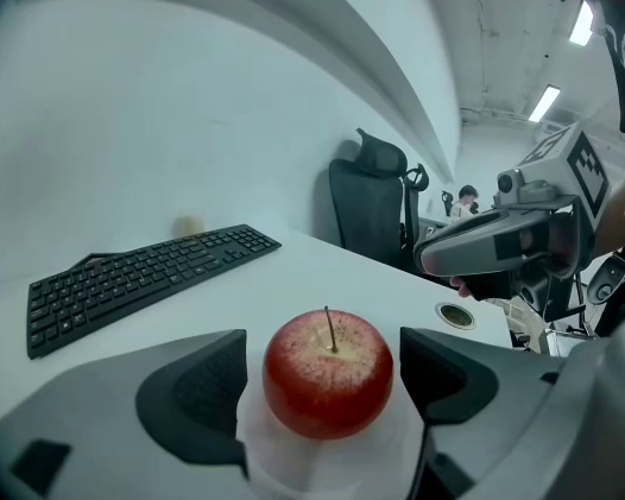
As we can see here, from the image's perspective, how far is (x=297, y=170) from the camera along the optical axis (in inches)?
22.31

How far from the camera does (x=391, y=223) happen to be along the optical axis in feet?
2.890

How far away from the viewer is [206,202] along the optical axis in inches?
15.93

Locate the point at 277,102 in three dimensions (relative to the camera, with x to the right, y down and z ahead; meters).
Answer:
(-0.110, -0.425, 0.430)

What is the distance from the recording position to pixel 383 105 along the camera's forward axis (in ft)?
2.565

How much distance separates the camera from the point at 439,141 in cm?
128.4

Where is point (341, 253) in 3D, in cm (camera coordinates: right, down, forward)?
(7.0, 0.9, 43.0)

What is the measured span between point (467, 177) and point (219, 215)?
14.877 ft

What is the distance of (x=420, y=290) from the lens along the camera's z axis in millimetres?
283

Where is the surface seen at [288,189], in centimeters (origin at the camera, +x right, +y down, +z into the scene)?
(-8.1, -19.7, 56.7)

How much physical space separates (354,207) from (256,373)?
25.85 inches

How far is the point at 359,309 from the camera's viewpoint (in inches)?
9.40

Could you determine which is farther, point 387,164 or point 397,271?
point 387,164

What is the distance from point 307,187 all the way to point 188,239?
429 millimetres

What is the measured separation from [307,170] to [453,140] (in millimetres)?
2854

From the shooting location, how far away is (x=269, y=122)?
0.441 meters

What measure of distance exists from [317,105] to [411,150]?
1137 millimetres

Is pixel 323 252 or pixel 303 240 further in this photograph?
pixel 303 240

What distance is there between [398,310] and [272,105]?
0.587 metres

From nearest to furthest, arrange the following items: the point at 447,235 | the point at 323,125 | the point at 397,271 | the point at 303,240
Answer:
the point at 447,235
the point at 397,271
the point at 303,240
the point at 323,125

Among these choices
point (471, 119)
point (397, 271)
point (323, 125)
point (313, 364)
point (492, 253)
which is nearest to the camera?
point (313, 364)

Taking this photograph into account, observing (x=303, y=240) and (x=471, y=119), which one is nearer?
(x=303, y=240)

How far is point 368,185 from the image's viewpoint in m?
0.729
